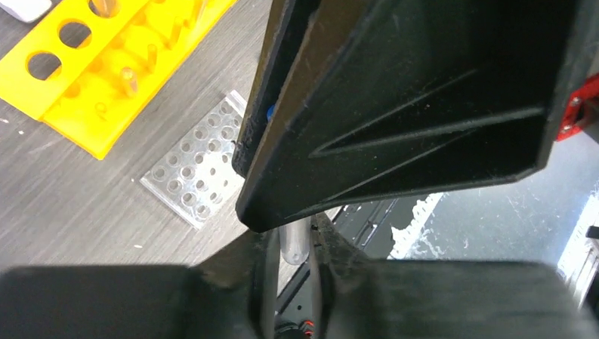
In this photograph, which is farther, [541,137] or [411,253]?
[411,253]

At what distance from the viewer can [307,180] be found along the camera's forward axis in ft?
0.282

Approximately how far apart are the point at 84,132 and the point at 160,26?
0.129 metres

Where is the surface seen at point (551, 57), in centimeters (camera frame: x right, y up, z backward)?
(4.3, 1.9, -5.5)

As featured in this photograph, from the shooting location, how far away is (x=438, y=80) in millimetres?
70

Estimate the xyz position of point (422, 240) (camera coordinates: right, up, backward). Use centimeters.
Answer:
(18.7, -10.8, -49.4)

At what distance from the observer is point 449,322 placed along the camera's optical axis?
0.031 meters

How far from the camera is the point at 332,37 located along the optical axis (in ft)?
0.174

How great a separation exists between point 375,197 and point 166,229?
1.015 ft

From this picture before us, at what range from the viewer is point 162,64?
1.092 feet

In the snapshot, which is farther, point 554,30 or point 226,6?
point 226,6

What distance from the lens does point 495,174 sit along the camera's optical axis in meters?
0.080

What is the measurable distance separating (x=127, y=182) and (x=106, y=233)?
5.5 centimetres

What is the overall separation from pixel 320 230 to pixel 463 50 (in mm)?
68

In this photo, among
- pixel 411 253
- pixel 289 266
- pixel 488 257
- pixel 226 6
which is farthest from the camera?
pixel 488 257

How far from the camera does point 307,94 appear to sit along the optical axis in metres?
0.061

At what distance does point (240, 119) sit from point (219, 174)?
67 mm

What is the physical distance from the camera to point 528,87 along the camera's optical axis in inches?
2.48

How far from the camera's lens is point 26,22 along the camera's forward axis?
283mm

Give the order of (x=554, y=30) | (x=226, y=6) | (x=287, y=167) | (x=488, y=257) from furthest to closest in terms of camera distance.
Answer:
(x=488, y=257) > (x=226, y=6) > (x=287, y=167) > (x=554, y=30)

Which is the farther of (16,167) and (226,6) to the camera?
(226,6)

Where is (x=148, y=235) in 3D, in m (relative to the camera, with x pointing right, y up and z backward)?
(-0.159, -0.070, -0.341)

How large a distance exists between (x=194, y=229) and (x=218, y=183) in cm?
5.7
